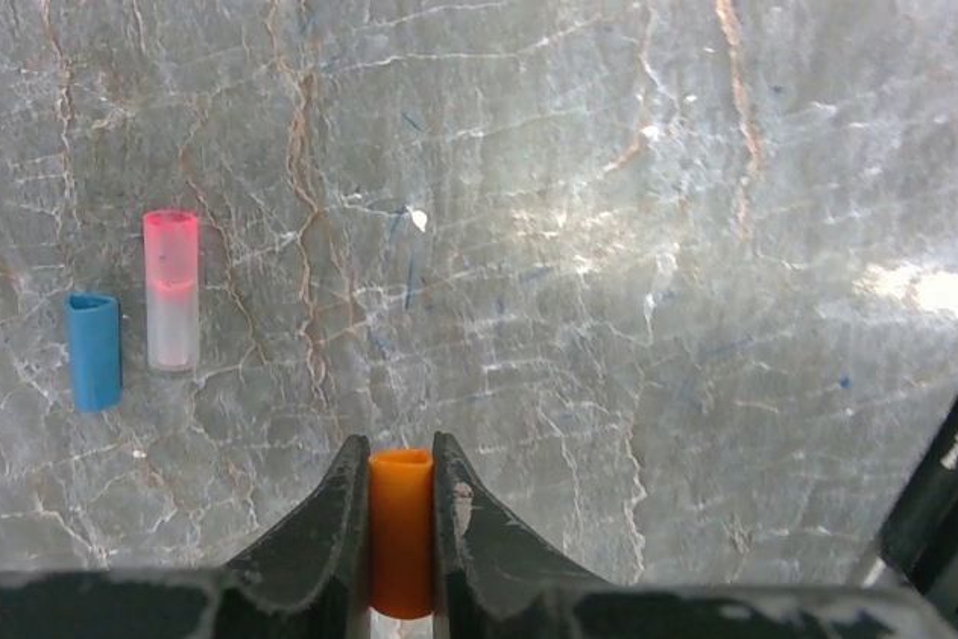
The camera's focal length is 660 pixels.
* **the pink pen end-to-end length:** 4.0 cm.
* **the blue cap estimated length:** 3.1 cm.
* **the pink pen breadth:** 1.2 cm.
